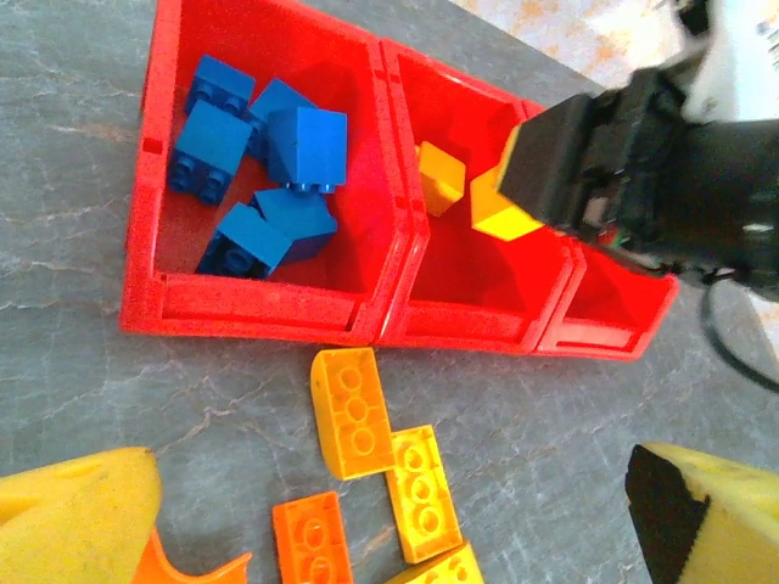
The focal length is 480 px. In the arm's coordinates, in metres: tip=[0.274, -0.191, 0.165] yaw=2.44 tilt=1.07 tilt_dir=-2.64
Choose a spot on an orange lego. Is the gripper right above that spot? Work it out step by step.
Orange lego: pixel (312, 546)
Spot straight below the gripper: (201, 519)
Error right in the image: about 0.047 m
Error up in the image: about -0.010 m
Image right, in the arm's axes = (cos(yaw), sin(yaw)) = (cos(2.44), sin(2.44)) = (-0.764, 0.645)
Image up, in the arm's axes = (-sin(yaw), cos(yaw)) = (-0.645, -0.764)
Move = error right * image right + error up * image up = 0.047 * (-0.764, 0.645) + (-0.010) * (-0.645, -0.764) = (-0.029, 0.038) m
Target = tip + move = (0.274, -0.191) + (-0.029, 0.038) = (0.245, -0.153) m
Length of the move = sqrt((-0.029)^2 + 0.038^2) = 0.048 m
Lined up (within 0.02 m)? 0.048 >= 0.02, so no
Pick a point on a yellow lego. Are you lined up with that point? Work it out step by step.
Yellow lego: pixel (422, 505)
Spot straight below the gripper: (201, 519)
Error right in the image: about 0.110 m
Error up in the image: about 0.011 m
Image right, in the arm's axes = (cos(yaw), sin(yaw)) = (cos(2.44), sin(2.44)) = (-0.764, 0.645)
Image up, in the arm's axes = (-sin(yaw), cos(yaw)) = (-0.645, -0.764)
Move = error right * image right + error up * image up = 0.110 * (-0.764, 0.645) + 0.011 * (-0.645, -0.764) = (-0.091, 0.063) m
Target = tip + move = (0.274, -0.191) + (-0.091, 0.063) = (0.183, -0.128) m
Length of the move = sqrt((-0.091)^2 + 0.063^2) = 0.111 m
Lined up (within 0.02 m)? 0.111 >= 0.02, so no
